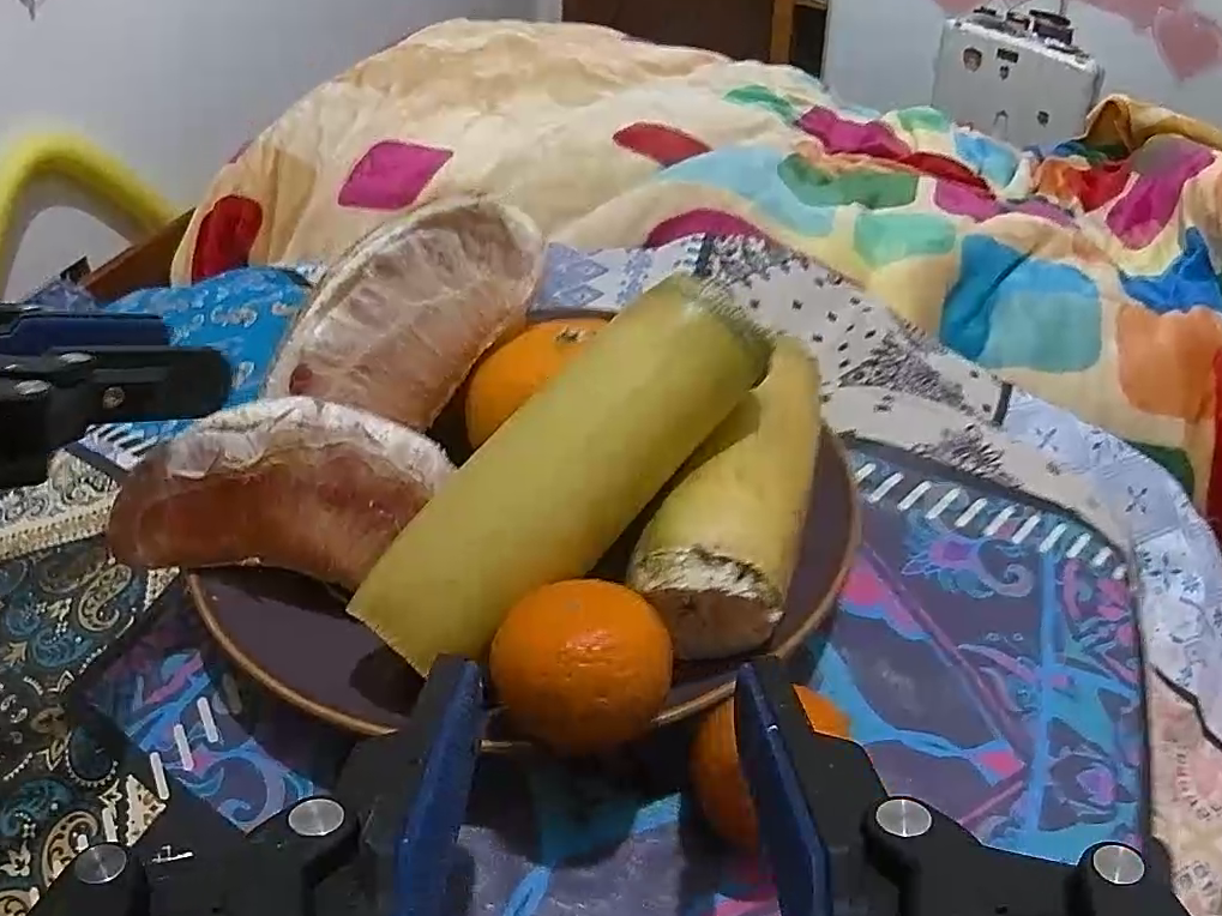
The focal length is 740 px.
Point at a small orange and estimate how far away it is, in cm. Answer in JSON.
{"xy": [579, 658], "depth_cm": 12.8}
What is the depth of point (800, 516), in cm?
17.2
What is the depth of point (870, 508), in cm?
22.4
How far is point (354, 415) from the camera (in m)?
0.17
